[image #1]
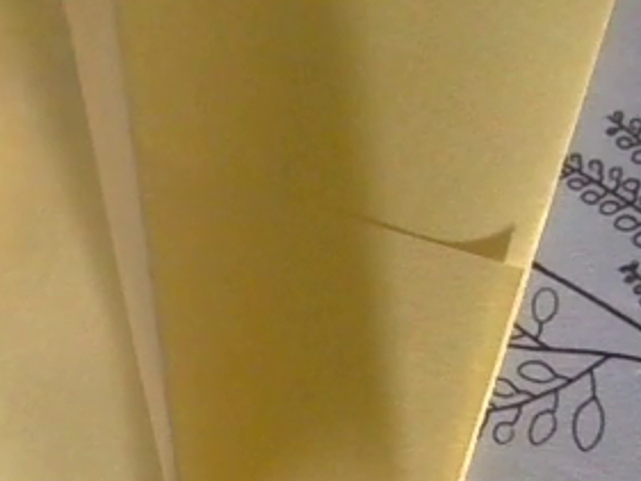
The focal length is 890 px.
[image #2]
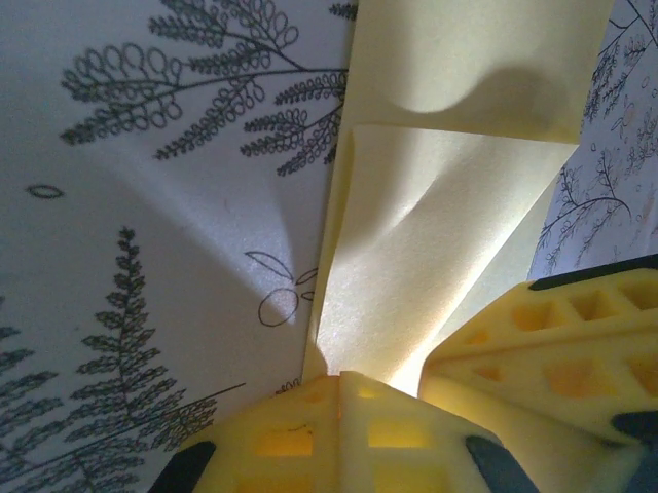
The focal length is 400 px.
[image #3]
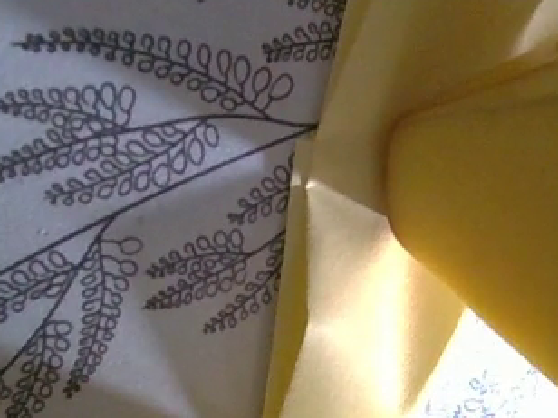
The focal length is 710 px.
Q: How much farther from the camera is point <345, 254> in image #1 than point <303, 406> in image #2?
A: 2.1 centimeters.
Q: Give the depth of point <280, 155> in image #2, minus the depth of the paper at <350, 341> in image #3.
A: -2.7 centimeters.
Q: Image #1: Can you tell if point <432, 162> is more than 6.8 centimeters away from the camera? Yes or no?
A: Yes.
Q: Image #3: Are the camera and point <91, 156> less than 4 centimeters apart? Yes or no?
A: No.
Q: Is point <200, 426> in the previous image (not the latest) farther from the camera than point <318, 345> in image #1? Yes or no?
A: No.
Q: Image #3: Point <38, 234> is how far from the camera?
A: 6.8 centimeters.
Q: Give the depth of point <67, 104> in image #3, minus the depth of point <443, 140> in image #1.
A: -2.6 centimeters.
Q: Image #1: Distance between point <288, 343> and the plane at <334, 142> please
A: 2.2 centimeters.
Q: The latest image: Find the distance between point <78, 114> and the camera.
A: 6.8 centimeters.
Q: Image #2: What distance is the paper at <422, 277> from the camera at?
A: 9.9 centimeters.
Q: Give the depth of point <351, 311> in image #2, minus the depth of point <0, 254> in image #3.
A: 2.1 centimeters.
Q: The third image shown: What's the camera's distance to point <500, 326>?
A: 7.4 centimeters.
